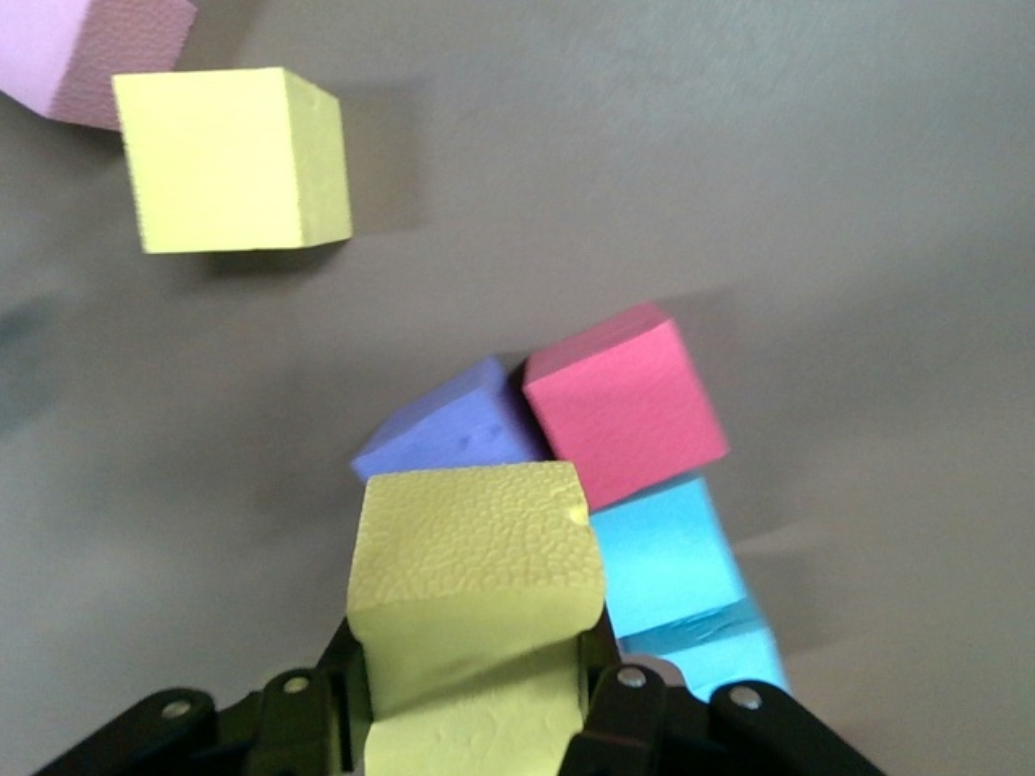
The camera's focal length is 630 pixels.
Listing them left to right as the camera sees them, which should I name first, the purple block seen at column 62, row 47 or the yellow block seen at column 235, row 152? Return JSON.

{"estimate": "the purple block"}

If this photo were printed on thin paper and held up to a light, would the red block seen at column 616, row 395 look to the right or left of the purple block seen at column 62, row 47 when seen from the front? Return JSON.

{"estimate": "right"}

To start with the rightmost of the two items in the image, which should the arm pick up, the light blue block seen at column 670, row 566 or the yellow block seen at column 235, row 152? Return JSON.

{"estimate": "the light blue block"}

